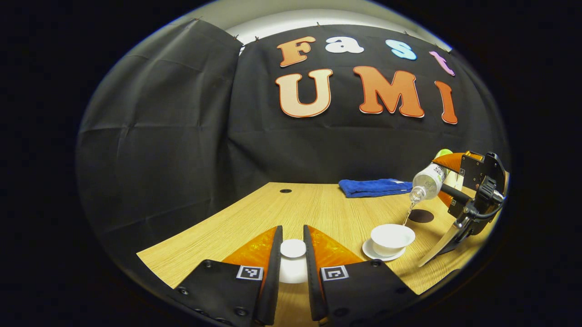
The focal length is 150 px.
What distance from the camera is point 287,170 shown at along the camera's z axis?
80.0 centimetres

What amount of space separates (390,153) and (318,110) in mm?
448

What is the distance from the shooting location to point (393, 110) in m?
0.549

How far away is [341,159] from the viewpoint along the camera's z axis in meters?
0.697

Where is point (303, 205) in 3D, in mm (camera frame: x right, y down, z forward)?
(40, 161, 503)

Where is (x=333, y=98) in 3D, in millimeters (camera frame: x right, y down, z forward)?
(214, -392, 651)

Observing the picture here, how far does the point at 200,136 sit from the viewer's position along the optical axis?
0.567 m

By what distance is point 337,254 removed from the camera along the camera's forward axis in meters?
0.086

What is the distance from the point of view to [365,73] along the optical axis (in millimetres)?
551

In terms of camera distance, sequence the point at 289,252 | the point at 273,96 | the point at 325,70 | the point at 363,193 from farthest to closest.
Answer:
the point at 273,96 > the point at 325,70 > the point at 363,193 > the point at 289,252

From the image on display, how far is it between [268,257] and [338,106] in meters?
0.745

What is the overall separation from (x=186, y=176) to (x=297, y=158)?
1.818 feet

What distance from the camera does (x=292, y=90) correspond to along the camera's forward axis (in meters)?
0.721

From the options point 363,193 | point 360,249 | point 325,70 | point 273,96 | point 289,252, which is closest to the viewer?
point 289,252

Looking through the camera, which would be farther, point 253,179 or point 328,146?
point 253,179

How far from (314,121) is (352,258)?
713mm

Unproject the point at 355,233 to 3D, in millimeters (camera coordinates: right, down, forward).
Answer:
(157, 189, 297)

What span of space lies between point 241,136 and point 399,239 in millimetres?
893

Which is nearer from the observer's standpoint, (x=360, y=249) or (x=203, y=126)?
(x=360, y=249)

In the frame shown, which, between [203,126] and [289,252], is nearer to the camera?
[289,252]

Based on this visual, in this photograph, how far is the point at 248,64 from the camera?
0.753 metres

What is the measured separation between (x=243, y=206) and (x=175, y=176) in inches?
12.47

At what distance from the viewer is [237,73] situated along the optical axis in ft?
2.535
